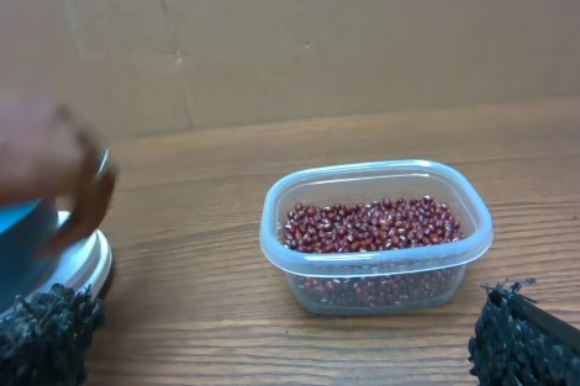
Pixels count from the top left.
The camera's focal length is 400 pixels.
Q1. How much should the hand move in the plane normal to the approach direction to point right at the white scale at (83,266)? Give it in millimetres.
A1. 170 left / 143 down

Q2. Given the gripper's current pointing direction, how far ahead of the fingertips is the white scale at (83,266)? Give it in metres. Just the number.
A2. 0.189

